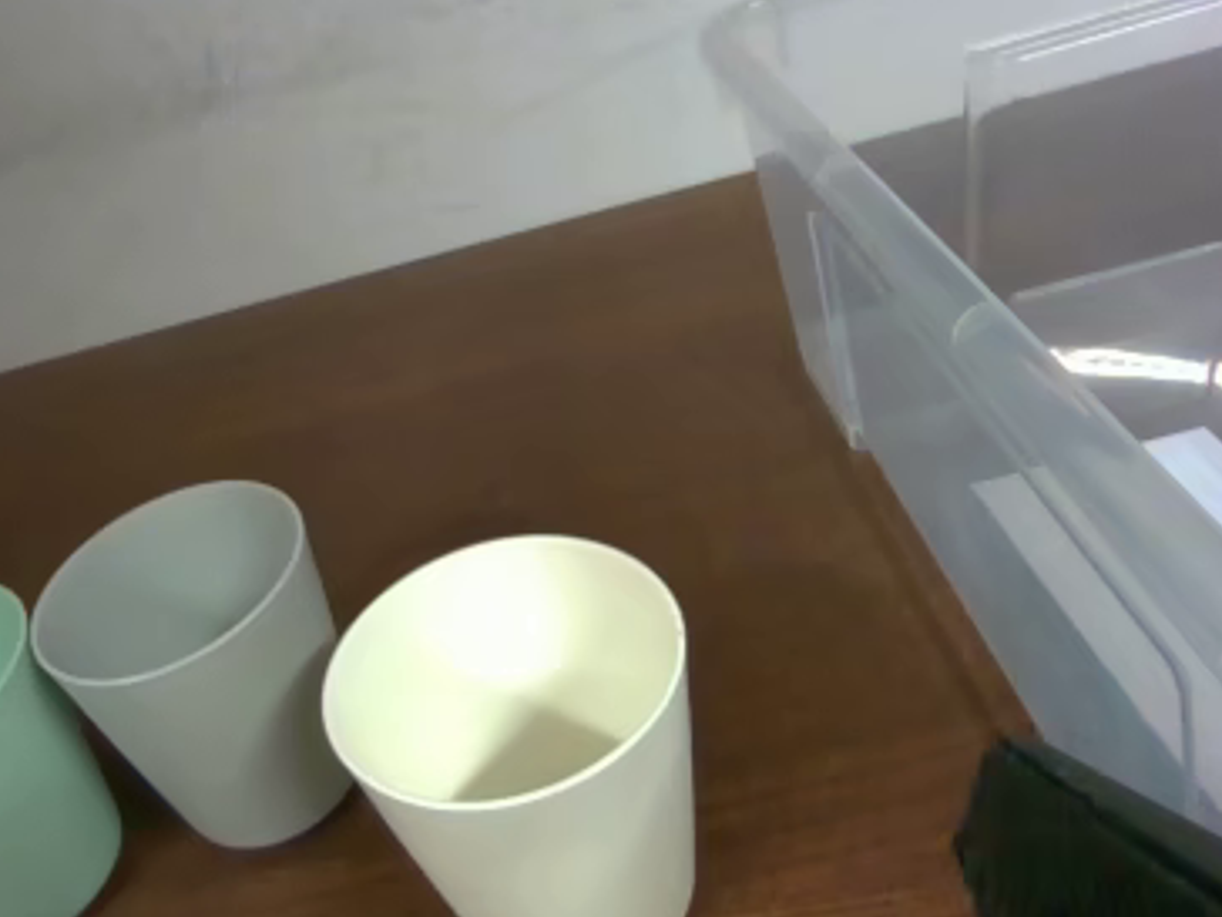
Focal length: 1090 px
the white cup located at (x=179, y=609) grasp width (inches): 2.6
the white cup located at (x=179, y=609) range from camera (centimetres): 33.2
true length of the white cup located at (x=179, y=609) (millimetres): 101
